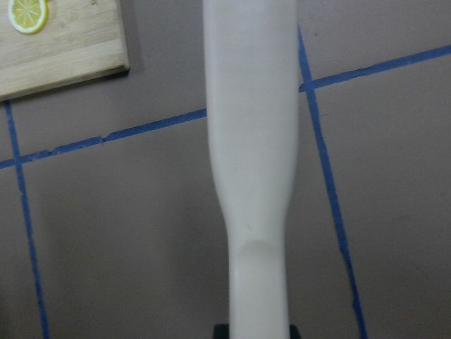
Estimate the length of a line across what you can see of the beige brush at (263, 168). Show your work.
Real size ≈ 3.5 cm
Edges: (212, 170), (295, 168)
Apparent size = √((295 - 212)² + (170 - 168)²) = 83 px
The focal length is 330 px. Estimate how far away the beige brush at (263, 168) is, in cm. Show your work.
Depth = focal length × real size / apparent size = 330 × 3.5 / 83 = 13.9 cm
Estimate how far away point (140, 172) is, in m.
0.418
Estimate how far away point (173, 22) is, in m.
0.415
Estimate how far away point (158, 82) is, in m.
0.416
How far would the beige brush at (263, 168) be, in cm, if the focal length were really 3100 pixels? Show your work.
Depth = focal length × real size / apparent size = 3100 × 3.5 / 83 = 130.7 cm
